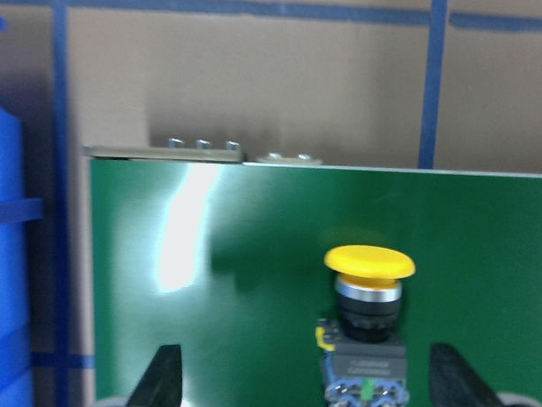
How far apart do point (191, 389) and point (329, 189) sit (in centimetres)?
13.9

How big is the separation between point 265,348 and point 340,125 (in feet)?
0.522

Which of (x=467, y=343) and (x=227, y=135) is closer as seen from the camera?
(x=467, y=343)

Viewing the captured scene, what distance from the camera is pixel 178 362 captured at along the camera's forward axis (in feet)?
0.458

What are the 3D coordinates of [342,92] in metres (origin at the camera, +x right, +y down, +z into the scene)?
(0.051, -0.078, 0.291)

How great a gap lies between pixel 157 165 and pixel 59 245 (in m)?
0.126

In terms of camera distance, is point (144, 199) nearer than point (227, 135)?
Yes

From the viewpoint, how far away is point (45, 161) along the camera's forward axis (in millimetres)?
295

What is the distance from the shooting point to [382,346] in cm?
20.9

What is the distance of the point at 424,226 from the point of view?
0.746 ft

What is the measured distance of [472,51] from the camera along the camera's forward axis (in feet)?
0.936

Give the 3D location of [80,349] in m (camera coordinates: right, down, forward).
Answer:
(-0.141, 0.108, 0.307)

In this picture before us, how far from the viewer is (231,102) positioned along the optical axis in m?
0.294

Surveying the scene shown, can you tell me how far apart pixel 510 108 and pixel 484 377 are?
0.596 ft

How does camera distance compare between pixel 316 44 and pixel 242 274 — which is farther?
pixel 316 44

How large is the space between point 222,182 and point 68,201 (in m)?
0.137

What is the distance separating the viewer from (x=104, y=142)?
0.297 m

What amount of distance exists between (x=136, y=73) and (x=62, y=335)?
19.8cm

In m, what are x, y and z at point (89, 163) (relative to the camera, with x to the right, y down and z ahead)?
(-0.100, -0.022, 0.229)

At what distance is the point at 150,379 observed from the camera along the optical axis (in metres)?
0.120

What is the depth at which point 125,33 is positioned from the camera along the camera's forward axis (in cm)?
29.0
